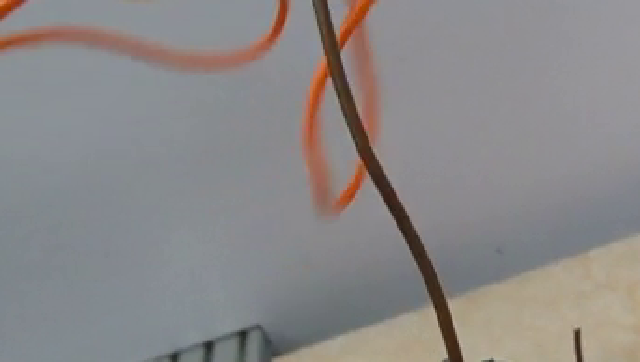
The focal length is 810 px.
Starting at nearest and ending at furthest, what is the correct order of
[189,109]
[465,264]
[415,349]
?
[415,349]
[189,109]
[465,264]

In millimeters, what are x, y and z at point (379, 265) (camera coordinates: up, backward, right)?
(-71, -680, 51)

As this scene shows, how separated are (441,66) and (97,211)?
281 mm

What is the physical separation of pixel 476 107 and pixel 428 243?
0.122 metres

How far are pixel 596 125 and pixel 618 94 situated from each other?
0.101ft

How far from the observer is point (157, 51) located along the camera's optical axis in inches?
24.20

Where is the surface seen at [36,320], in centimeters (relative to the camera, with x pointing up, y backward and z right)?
(-11.3, -69.4, -21.9)

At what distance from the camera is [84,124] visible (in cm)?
63.5

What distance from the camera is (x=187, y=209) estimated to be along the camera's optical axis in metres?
0.660

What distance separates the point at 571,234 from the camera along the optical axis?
66.6 centimetres

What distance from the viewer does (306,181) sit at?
65.2 cm

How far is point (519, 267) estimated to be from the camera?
679 mm

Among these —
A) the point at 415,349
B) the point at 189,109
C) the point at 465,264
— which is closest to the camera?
the point at 415,349

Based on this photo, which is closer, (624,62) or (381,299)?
(624,62)

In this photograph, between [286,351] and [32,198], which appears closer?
[32,198]

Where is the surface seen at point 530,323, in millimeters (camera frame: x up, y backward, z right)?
(-103, -564, 151)

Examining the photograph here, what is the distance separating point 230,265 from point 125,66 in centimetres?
17.1

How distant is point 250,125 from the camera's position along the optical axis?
0.636m

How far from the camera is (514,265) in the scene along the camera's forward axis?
26.67 inches

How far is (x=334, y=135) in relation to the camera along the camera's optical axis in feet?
2.097

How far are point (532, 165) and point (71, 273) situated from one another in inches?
14.65

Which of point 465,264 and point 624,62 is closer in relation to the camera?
point 624,62

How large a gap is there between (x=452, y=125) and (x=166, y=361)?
308 millimetres
